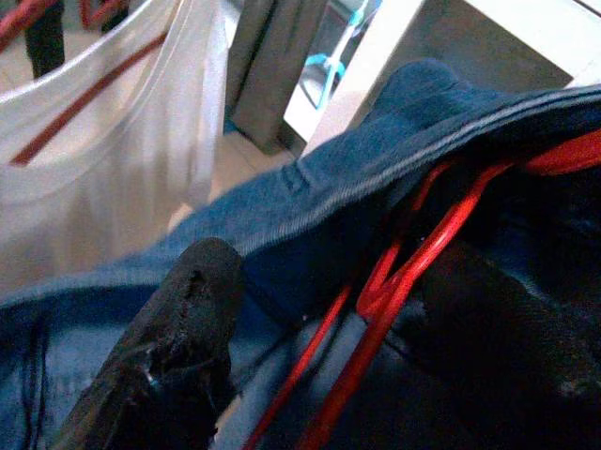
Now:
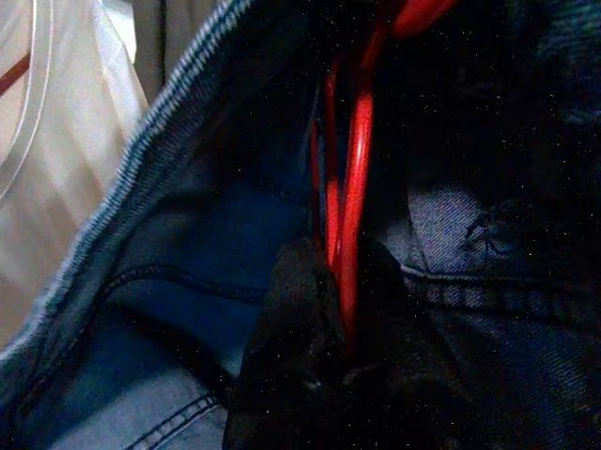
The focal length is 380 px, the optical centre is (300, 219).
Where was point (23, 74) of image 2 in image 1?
[153, 52]
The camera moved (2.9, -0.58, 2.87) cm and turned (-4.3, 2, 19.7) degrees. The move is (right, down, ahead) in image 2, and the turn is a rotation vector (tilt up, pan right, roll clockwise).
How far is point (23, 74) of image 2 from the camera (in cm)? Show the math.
Same point in image 1: (153, 52)
Lens distortion: small
Corrected for the turn = (153, 52) rotated by (4.3, -2, -19.7) degrees = (77, 80)
Parallax in x = 77 - 23 = 54 px
Pixels from centre = 77 - 300 = -223 px
Depth = (focal length * move right - pixels from centre * move ahead) / parallax = (380 * 2.9 - (-223) * 2.87) / 54 = (1102 - (-640.01)) / 54 = 1742.01 / 54 = 32.3 cm
